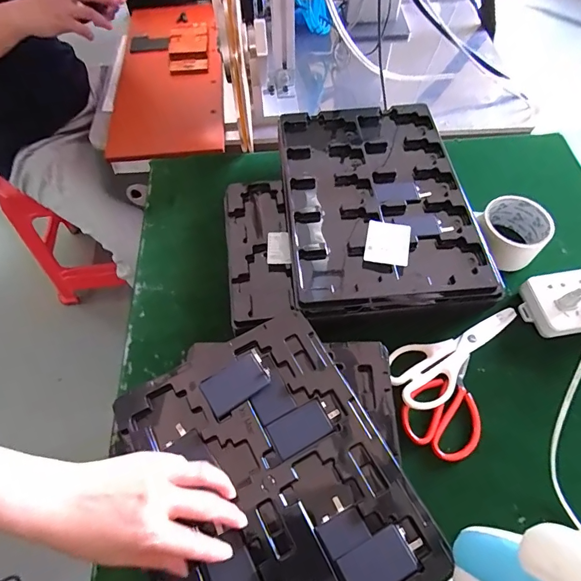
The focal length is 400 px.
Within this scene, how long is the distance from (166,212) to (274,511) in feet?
1.417

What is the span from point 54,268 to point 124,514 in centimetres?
115.7

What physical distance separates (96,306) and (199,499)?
203.4 centimetres

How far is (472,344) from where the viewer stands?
497mm

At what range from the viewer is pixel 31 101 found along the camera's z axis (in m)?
0.877

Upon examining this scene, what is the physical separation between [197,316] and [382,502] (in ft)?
0.986

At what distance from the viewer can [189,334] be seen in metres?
0.511

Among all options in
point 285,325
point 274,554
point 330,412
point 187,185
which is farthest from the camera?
point 187,185

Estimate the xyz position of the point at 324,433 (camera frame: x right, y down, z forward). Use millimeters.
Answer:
(33, 140, 396)

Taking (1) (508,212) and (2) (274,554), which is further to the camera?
(1) (508,212)

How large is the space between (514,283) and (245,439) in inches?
16.37

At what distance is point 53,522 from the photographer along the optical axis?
0.282m

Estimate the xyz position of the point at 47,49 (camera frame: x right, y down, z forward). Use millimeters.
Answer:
(-487, -483, 808)

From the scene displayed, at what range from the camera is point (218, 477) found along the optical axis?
1.083ft

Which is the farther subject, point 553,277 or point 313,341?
point 553,277

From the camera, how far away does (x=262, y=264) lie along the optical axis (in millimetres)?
540

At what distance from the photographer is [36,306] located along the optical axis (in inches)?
76.34

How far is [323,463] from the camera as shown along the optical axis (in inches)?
15.10

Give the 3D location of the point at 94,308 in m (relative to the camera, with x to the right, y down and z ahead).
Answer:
(-1.028, 0.097, 2.116)

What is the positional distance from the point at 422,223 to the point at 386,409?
24.0 cm

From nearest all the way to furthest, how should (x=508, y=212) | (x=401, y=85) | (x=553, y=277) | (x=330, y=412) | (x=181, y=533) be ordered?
(x=181, y=533)
(x=330, y=412)
(x=553, y=277)
(x=508, y=212)
(x=401, y=85)

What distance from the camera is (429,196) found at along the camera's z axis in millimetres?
535

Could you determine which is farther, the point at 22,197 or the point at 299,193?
the point at 22,197
